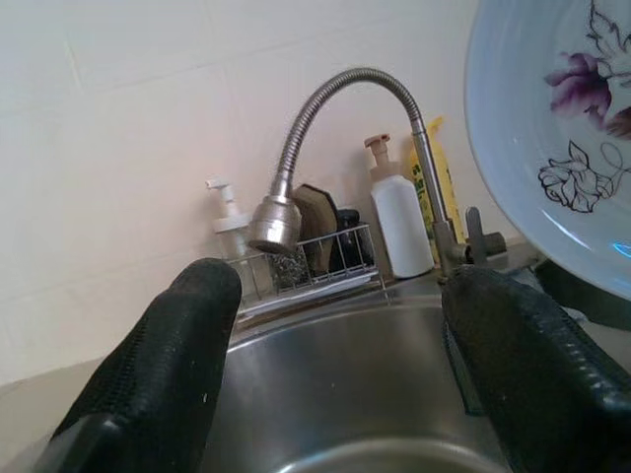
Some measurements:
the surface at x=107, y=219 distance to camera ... 54.3 cm.
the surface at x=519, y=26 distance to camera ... 19.5 cm.
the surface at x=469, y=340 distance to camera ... 8.9 cm.
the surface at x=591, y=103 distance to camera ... 18.9 cm.
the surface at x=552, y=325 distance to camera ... 6.6 cm.
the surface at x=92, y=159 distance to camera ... 53.9 cm.
